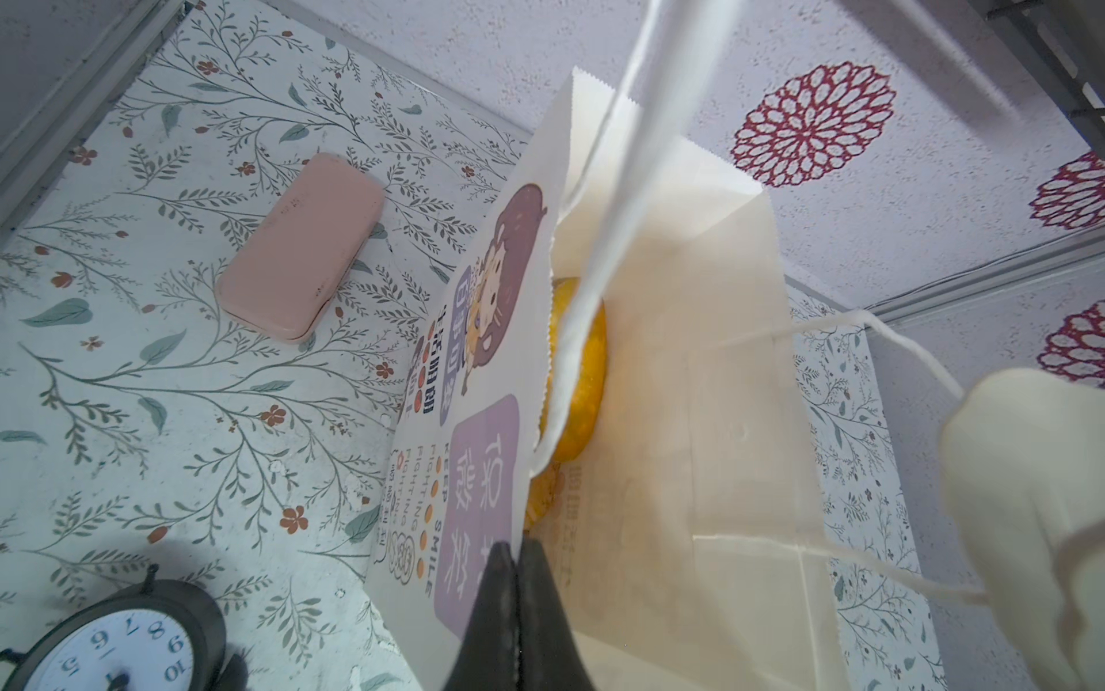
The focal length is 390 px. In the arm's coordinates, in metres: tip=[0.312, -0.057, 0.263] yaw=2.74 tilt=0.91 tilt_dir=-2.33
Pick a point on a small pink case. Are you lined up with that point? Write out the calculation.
Small pink case: pixel (285, 272)
Going straight down, the gripper lands at: (469, 550)
Gap right in the image ≈ -0.101 m
Gap up in the image ≈ 0.178 m
Image right, in the arm's axes = (cos(yaw), sin(yaw)) = (cos(2.74), sin(2.74)) = (-0.920, 0.391)
Image up, in the arm's axes = (-sin(yaw), cos(yaw)) = (-0.391, -0.920)
Move = gap right · image right + gap up · image up = -0.101 · (-0.920, 0.391) + 0.178 · (-0.391, -0.920) = (0.023, -0.203) m
Goal = tip + move = (0.312, -0.057) + (0.023, -0.203) = (0.335, -0.260) m
Length of the move = √(0.023² + (-0.203)²) = 0.204 m
Lined up (within 0.02 m)? 0.204 ≥ 0.02, so no
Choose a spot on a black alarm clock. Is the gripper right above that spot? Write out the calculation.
Black alarm clock: pixel (147, 639)
Going straight down, the gripper lands at: (469, 550)
Gap right in the image ≈ -0.129 m
Gap up in the image ≈ -0.054 m
Image right, in the arm's axes = (cos(yaw), sin(yaw)) = (cos(2.74), sin(2.74)) = (-0.920, 0.391)
Image up, in the arm's axes = (-sin(yaw), cos(yaw)) = (-0.391, -0.920)
Move = gap right · image right + gap up · image up = -0.129 · (-0.920, 0.391) + (-0.054) · (-0.391, -0.920) = (0.140, -0.001) m
Goal = tip + move = (0.312, -0.057) + (0.140, -0.001) = (0.452, -0.058) m
Length of the move = √(0.140² + (-0.001)²) = 0.140 m
Lined up (within 0.02 m)? 0.140 ≥ 0.02, so no
